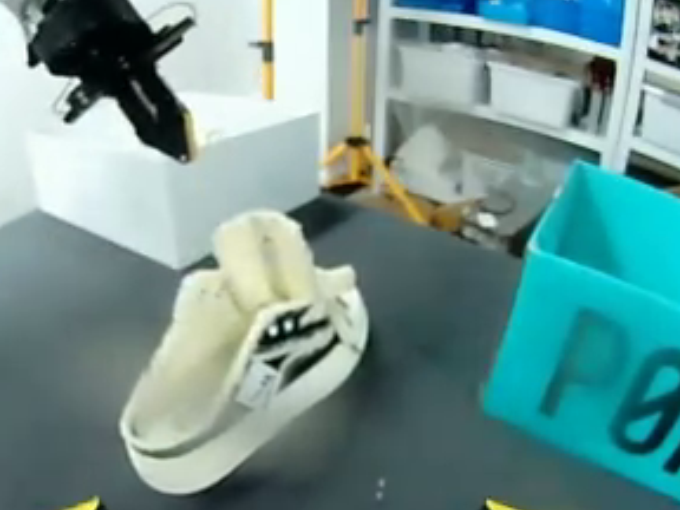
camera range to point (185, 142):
0.38 m
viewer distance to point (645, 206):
0.50 m
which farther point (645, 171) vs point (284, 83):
Point (284, 83)
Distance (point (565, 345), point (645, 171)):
2.08 m
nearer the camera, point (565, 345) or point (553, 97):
Point (565, 345)
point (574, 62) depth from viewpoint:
2.05 m
